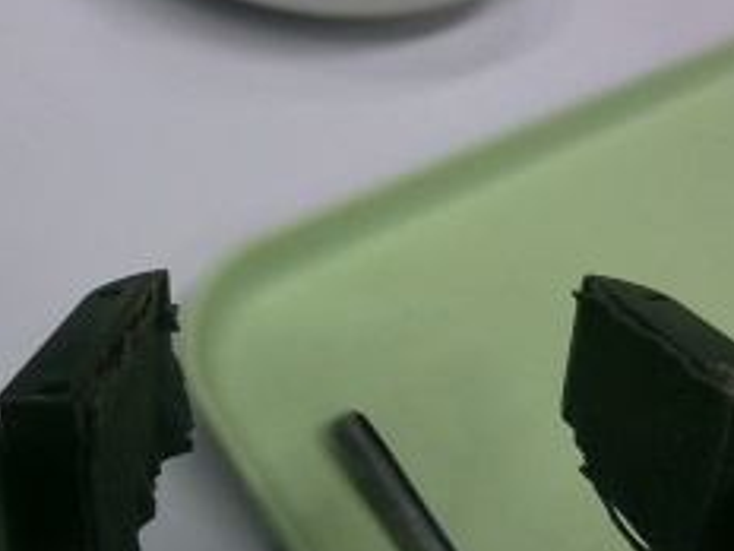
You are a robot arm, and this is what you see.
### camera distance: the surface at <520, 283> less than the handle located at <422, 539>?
no

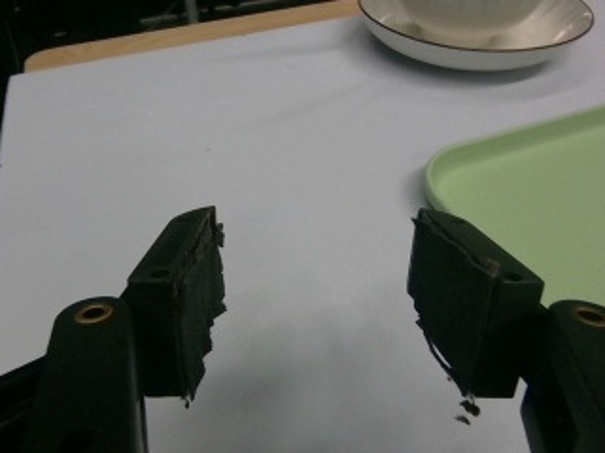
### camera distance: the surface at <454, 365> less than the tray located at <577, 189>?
yes

